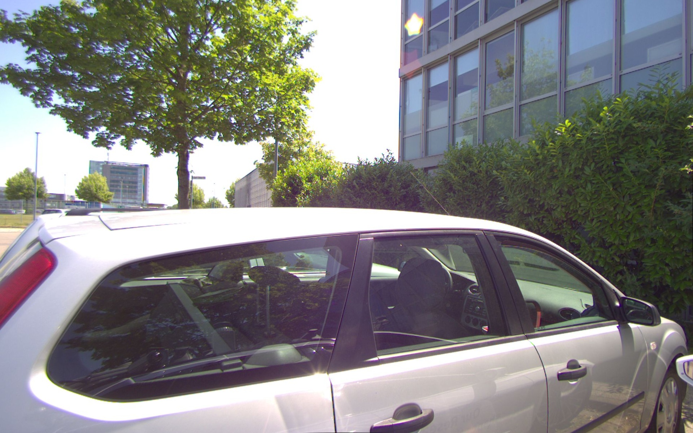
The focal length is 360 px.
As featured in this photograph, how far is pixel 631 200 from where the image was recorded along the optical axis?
14.2ft

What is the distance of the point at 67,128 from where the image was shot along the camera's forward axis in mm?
8797

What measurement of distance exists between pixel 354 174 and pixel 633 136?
6.21 metres

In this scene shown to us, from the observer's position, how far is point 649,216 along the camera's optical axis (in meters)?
4.17

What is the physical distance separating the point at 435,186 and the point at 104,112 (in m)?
7.81

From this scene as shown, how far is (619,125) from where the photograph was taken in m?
4.56

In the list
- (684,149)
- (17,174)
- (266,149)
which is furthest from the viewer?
(17,174)

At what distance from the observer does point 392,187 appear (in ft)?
28.8

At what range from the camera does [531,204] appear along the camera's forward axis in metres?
5.55

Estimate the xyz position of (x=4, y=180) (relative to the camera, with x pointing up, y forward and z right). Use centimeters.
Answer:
(695, 6720, -6521)

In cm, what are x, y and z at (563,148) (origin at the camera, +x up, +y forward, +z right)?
(96, 498, 300)

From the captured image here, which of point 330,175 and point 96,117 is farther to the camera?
point 330,175

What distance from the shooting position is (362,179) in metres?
9.15

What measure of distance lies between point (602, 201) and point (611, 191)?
0.20 m

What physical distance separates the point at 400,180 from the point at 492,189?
9.79ft

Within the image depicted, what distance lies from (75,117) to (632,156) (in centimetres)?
1164

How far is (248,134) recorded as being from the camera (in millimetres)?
11349

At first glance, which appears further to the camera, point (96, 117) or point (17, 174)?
point (17, 174)

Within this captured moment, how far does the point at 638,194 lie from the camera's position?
4306 mm

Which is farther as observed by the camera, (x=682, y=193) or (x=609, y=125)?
(x=609, y=125)

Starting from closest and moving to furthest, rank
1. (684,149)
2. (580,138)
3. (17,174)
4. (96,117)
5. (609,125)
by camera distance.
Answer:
(684,149)
(609,125)
(580,138)
(96,117)
(17,174)

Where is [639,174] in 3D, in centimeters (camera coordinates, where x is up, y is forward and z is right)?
(51, 423, 345)

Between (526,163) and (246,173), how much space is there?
59.0 metres
